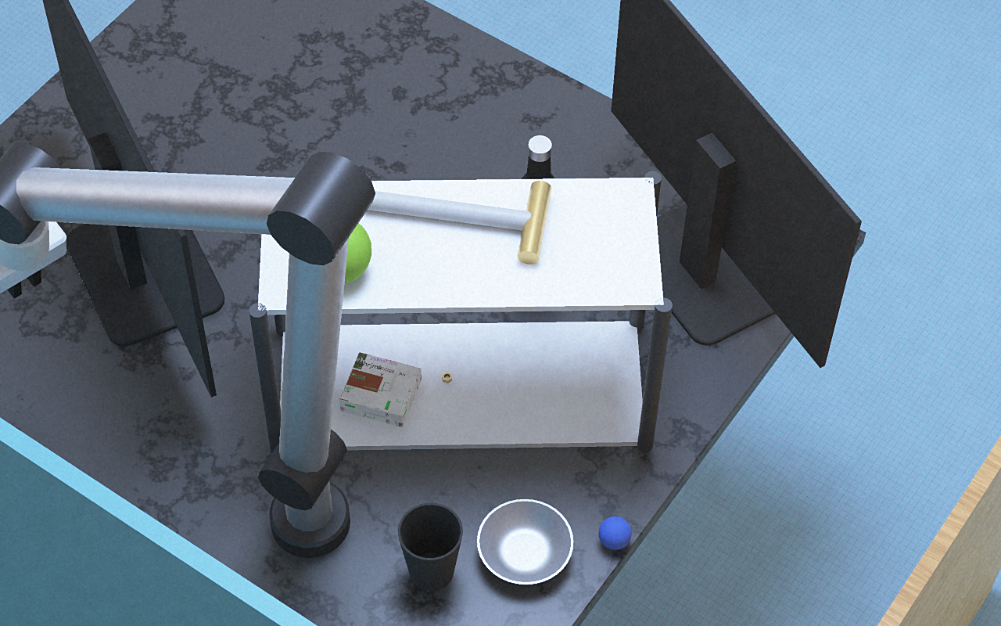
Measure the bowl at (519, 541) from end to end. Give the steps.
True size ≈ 12.2 cm
Endpoints: (477, 541), (572, 541)
Apparent size = 572 − 477 = 95 px
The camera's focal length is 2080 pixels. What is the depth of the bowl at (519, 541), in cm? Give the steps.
Distance = focal length × true size / apparent size = 2080 × 12.2 / 95 = 267.1 cm
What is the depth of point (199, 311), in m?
2.566
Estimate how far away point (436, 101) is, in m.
3.115
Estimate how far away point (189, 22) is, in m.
3.200
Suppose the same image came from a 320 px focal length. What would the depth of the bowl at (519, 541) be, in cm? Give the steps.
Distance = focal length × true size / apparent size = 320 × 12.2 / 95 = 41.1 cm
